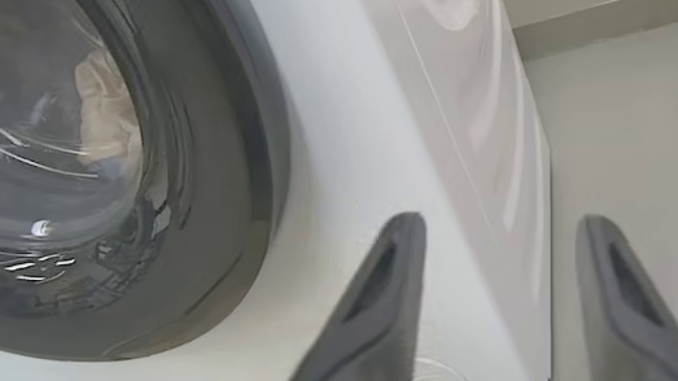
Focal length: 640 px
- farther from lens, the spot at (532,255) or the spot at (638,56): spot at (638,56)
- 3D dist the spot at (191,360) to the spot at (532,255) (meters): 0.314
- d_depth(the spot at (191,360), the spot at (232,213)) (meters): 0.185
- estimated depth of the spot at (287,170) (meters): 0.397
- the spot at (95,266) z-depth (meters): 0.502
- Euclidean distance the spot at (287,170) to the spot at (638,56) (meters): 0.743
